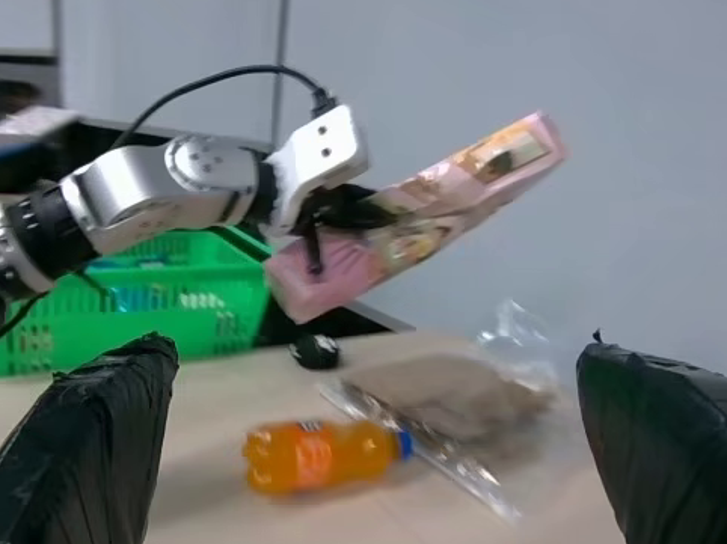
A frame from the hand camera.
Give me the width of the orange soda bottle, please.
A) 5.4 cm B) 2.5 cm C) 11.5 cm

A

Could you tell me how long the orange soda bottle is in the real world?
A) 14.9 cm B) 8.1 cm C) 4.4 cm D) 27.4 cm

A

